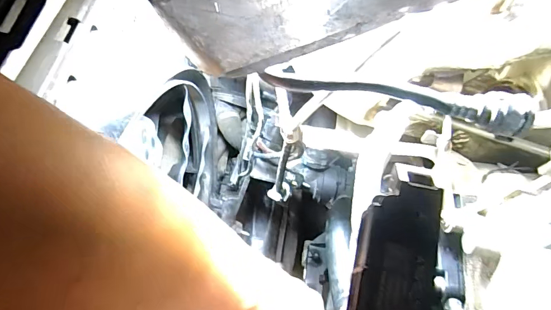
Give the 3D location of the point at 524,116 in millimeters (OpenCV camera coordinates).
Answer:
(119, -18, 188)

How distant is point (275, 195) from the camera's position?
0.417m

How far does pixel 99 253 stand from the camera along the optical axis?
0.125 meters

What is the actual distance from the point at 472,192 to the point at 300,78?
19.6cm

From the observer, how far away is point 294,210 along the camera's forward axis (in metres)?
0.777

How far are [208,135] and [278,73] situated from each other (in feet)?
1.240

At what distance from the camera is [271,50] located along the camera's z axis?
19.4 centimetres

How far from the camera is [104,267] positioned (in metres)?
0.130

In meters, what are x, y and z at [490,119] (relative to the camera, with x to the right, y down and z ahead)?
(0.105, -0.017, 0.191)

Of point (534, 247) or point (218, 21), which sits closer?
point (218, 21)

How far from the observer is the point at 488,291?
251 mm

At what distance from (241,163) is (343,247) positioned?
184 millimetres

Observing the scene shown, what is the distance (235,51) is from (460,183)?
217 millimetres

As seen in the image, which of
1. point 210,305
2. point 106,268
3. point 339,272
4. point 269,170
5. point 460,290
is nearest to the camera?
point 106,268

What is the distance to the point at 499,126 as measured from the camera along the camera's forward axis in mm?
192

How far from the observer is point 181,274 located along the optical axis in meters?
0.171

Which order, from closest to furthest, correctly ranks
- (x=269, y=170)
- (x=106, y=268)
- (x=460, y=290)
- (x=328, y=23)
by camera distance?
(x=106, y=268)
(x=328, y=23)
(x=460, y=290)
(x=269, y=170)

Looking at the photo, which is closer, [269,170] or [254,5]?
[254,5]

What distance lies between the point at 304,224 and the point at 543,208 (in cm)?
55.7

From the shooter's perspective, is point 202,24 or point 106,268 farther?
point 202,24

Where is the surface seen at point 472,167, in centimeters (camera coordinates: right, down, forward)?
(16.3, 1.0, 32.6)

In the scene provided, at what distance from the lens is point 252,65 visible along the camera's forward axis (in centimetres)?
19.7
